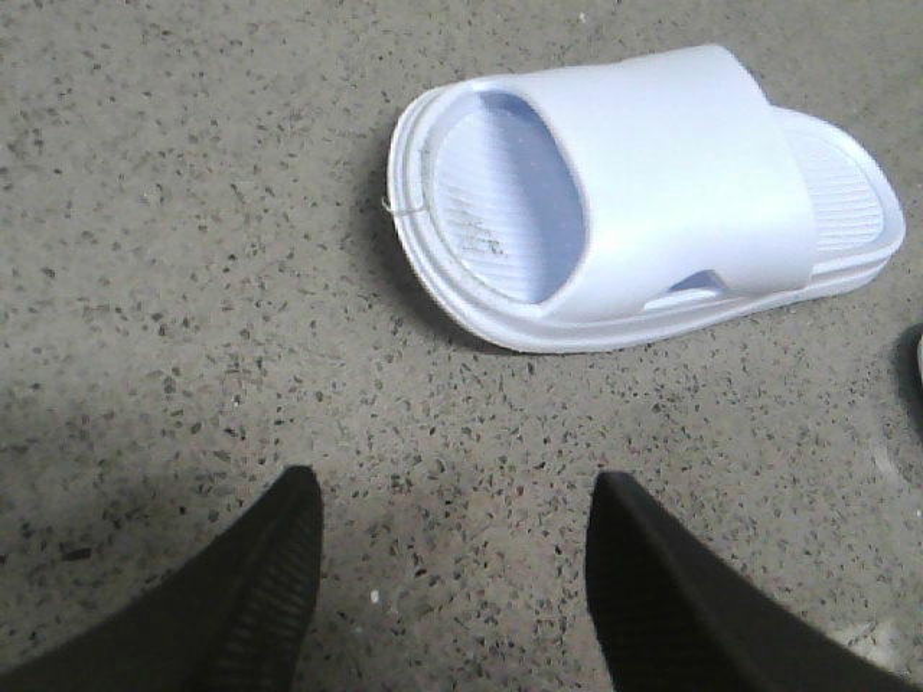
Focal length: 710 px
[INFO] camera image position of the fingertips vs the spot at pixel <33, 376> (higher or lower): lower
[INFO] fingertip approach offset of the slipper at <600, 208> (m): 0.095
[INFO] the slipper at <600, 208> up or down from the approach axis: up
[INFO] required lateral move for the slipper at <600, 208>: right
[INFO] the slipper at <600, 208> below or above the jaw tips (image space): above
